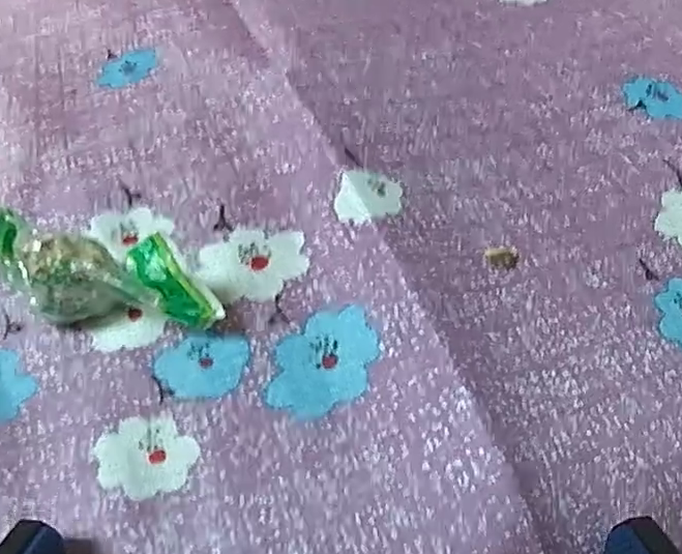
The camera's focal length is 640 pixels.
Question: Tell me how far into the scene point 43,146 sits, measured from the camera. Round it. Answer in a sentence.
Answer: It's about 18cm away.

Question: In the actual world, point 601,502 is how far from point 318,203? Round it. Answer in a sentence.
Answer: The distance is about 9cm.

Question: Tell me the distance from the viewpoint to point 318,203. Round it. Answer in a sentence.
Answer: It's about 16cm away.

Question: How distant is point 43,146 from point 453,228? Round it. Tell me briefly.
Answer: Approximately 12cm.

